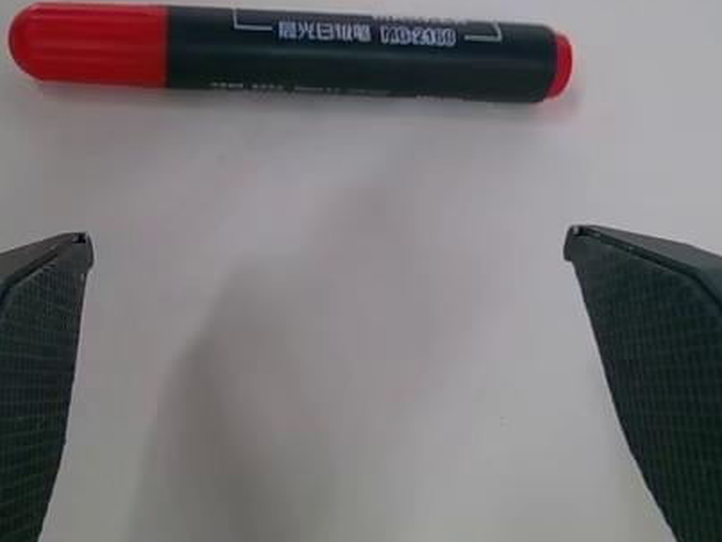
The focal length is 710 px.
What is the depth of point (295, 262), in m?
0.13
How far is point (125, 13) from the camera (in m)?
0.14
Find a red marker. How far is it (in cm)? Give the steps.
Position in the image: (286, 52)
Edge pixels: (9, 41), (573, 63)
Size in pixels = √((573 − 9)² + (63 − 41)²) = 564 px
Real size ≈ 11.9 cm
Distance from the camera = focal length × real size / size in pixels = 710 × 11.9 / 564 = 15.0 cm
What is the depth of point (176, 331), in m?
0.12
